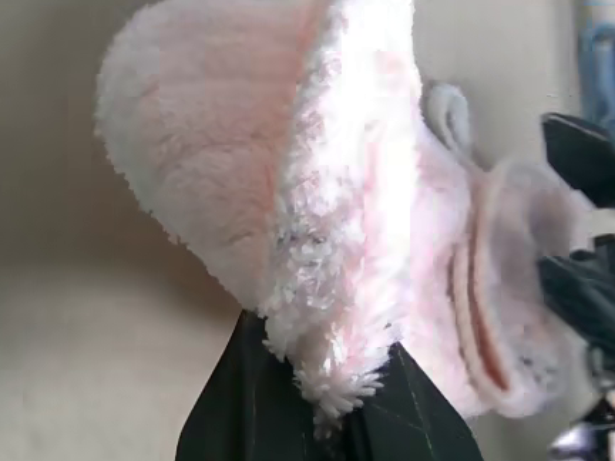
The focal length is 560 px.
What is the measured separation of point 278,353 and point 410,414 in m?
0.02

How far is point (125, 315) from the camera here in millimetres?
125

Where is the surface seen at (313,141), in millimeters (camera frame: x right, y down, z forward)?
(1, -10, 62)

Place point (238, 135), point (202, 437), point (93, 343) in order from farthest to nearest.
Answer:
point (93, 343) > point (238, 135) > point (202, 437)

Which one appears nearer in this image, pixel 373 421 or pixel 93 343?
pixel 373 421

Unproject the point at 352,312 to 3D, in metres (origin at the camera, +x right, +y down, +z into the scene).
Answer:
(0.005, 0.009, 0.064)

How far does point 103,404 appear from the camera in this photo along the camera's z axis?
121 millimetres

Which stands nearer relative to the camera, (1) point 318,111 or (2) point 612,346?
(1) point 318,111

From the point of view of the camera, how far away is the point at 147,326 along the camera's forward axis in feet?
0.42

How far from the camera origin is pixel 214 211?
80 mm

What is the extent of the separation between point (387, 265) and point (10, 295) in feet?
0.27

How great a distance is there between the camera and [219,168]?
0.269ft

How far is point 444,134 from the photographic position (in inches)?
10.01

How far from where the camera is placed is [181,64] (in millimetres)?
90

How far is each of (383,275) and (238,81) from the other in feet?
0.14

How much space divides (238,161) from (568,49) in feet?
1.66

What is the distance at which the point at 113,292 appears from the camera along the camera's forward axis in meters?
0.12

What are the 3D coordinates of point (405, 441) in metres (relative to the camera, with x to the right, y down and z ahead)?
(0.011, 0.024, 0.062)

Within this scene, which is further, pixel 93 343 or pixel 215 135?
pixel 93 343

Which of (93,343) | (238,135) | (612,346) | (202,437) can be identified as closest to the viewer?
(202,437)

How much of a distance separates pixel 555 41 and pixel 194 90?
1.513ft

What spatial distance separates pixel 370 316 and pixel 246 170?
0.096 feet

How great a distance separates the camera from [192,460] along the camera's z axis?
59 mm
